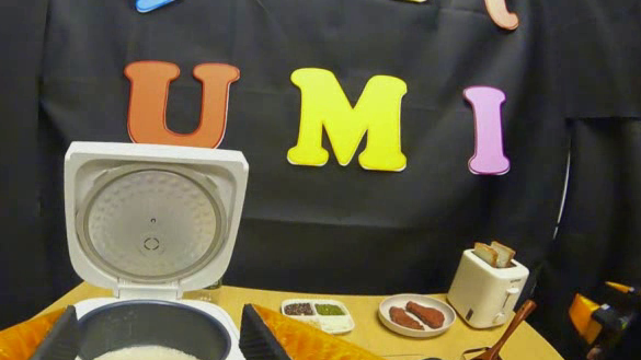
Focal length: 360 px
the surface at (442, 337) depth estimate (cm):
69.6
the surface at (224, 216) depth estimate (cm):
44.4
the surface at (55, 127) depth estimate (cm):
72.9
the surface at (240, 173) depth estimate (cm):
42.8
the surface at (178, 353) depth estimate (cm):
40.7
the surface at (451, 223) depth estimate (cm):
105.4
